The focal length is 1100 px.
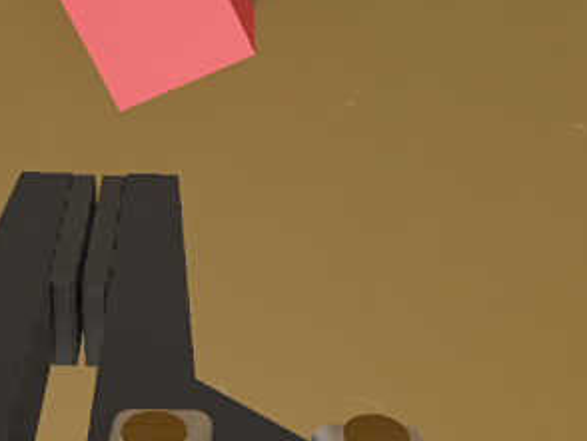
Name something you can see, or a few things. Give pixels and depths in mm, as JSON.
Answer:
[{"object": "block", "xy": [156, 0], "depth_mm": 201}]

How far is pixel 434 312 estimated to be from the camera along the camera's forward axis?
27.1 centimetres

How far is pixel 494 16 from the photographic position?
23.6 cm

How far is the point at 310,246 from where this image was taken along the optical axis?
0.261 m

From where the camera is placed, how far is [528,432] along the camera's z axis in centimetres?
28.9

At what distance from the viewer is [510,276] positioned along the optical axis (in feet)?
0.876
